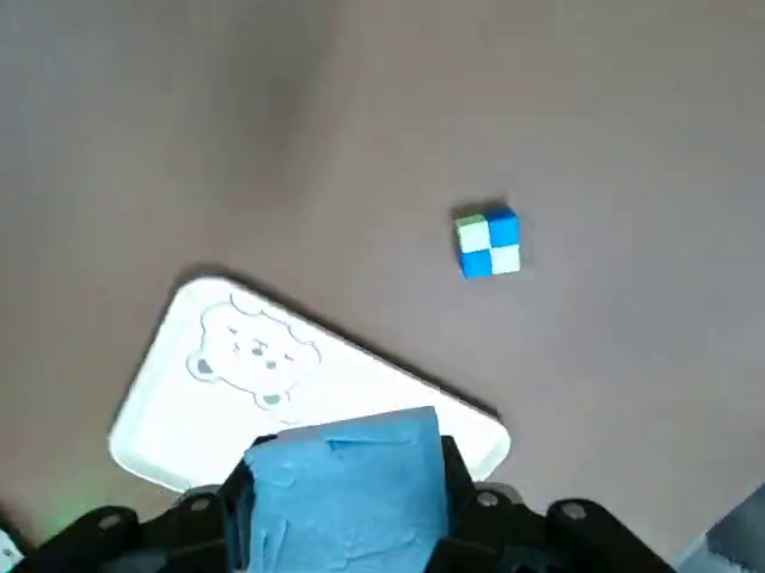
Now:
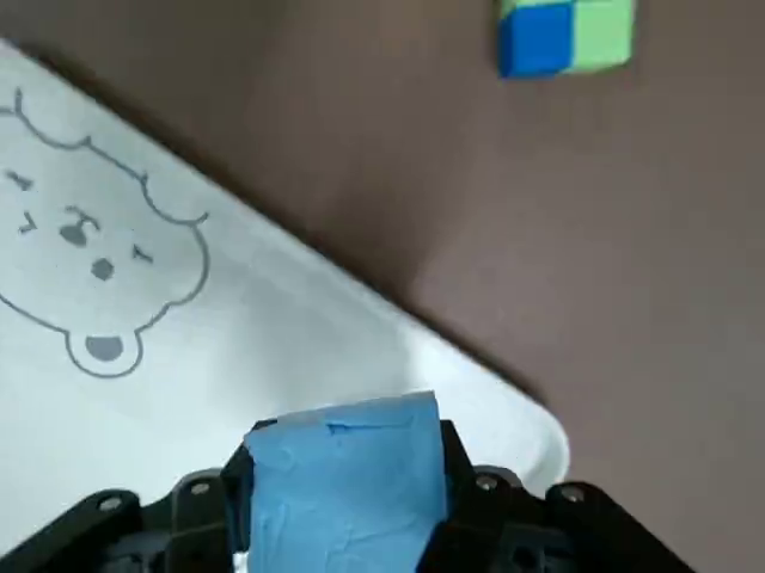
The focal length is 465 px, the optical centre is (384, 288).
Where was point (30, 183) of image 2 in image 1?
[236, 331]
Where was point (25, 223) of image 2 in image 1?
[234, 348]
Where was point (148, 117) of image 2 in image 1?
[288, 298]
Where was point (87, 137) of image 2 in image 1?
[262, 310]
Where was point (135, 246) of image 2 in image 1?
[285, 354]
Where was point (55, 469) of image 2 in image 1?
hidden
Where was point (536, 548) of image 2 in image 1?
on the gripper
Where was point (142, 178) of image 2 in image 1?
[288, 326]
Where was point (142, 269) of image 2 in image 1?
[289, 364]
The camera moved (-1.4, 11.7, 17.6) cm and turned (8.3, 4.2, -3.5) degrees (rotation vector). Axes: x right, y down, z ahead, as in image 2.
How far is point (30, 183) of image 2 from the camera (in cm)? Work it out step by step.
In image 1: (236, 331)
Lens distortion: small
With the camera's turn undone = (236, 331) rotated by (-8.3, -4.2, 3.5) degrees = (189, 392)
Parallax in y = 392 - 183 = 209 px
Pixels from centre = 392 - 288 = 104 px
Depth = (focal length * move down - pixels from centre * move ahead) / parallax = (465 * 11.7 - 104 * 17.6) / 209 = (5440.5 - 1830.4) / 209 = 3610.1 / 209 = 17.3 cm
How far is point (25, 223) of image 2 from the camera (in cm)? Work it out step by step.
In image 1: (234, 348)
Lens distortion: small
With the camera's turn undone = (234, 348) rotated by (-8.3, -4.2, 3.5) degrees = (185, 410)
Parallax in y = 410 - 223 = 187 px
Pixels from centre = 410 - 288 = 122 px
Depth = (focal length * move down - pixels from centre * move ahead) / parallax = (465 * 11.7 - 122 * 17.6) / 187 = (5440.5 - 2147.2) / 187 = 3293.3 / 187 = 17.6 cm
